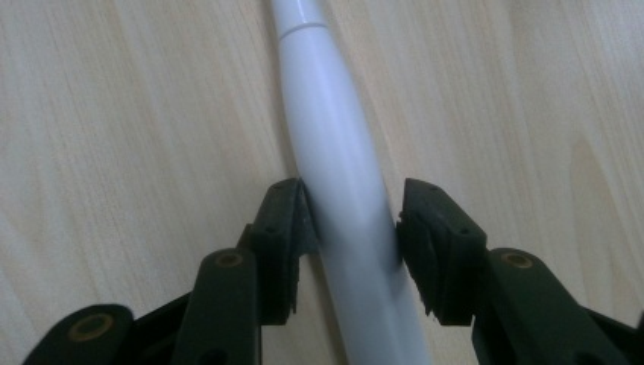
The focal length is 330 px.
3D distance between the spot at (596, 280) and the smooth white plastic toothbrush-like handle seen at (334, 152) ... 13 centimeters
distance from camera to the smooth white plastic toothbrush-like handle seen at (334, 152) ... 9 centimeters
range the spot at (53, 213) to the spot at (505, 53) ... 17 centimeters
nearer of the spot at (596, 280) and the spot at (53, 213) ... the spot at (53, 213)
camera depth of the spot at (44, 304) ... 11 centimeters
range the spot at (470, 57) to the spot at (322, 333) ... 12 centimeters
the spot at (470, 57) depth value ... 12 centimeters
